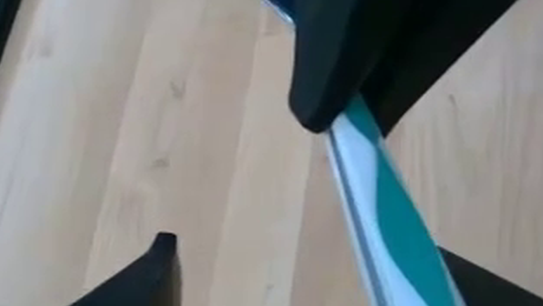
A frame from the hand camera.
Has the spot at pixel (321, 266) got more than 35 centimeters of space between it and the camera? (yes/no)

No.

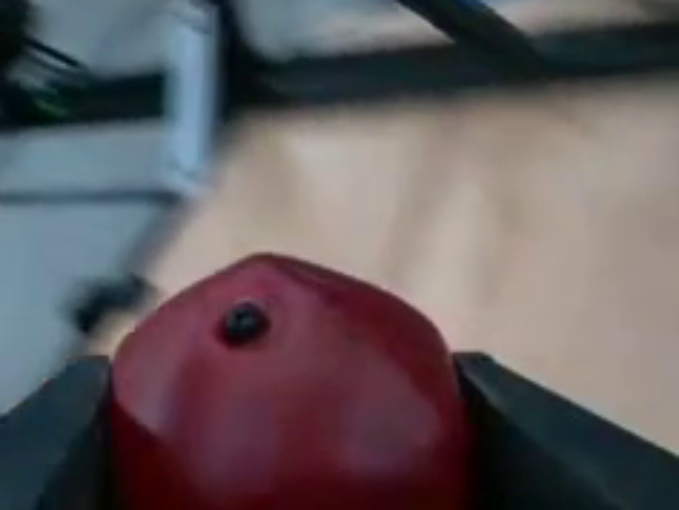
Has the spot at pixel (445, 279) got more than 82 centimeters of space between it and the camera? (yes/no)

No.

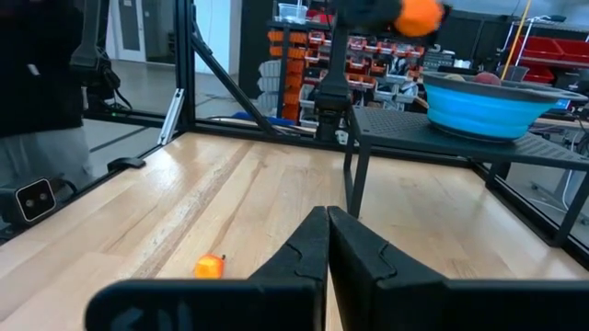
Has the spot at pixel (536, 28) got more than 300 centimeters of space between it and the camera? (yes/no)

Yes.

